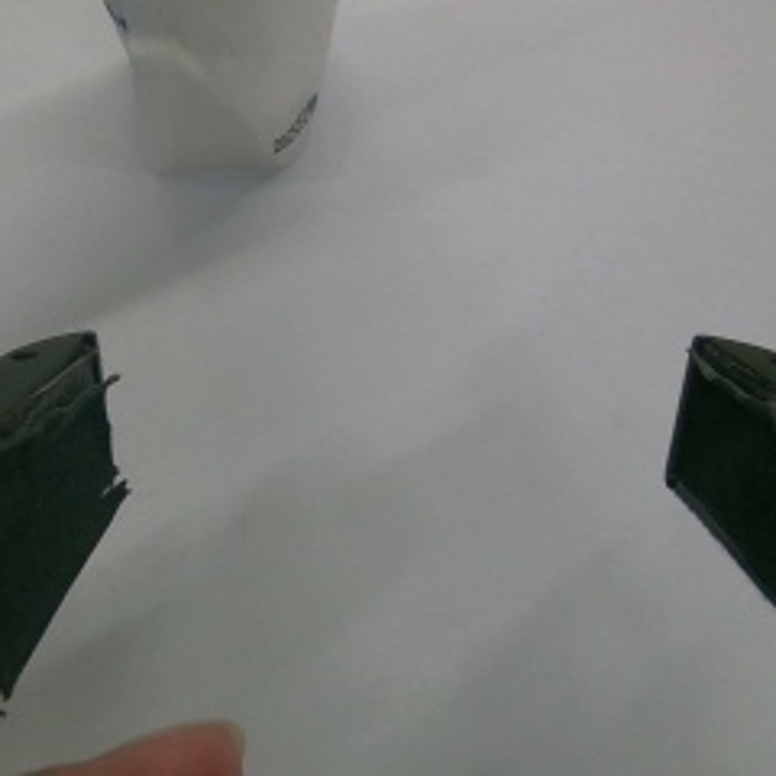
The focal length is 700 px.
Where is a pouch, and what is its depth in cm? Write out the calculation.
Location: (227, 82)
Endpoints: (134, 85), (321, 85)
Span in the image = 321 - 134 = 187 px
True span ≈ 4.2 cm
Distance from the camera = focal length * true span / span in the image = 700 * 4.2 / 187 = 15.7 cm
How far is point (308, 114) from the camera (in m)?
0.169
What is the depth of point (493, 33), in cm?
21.2
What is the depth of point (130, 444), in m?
0.134
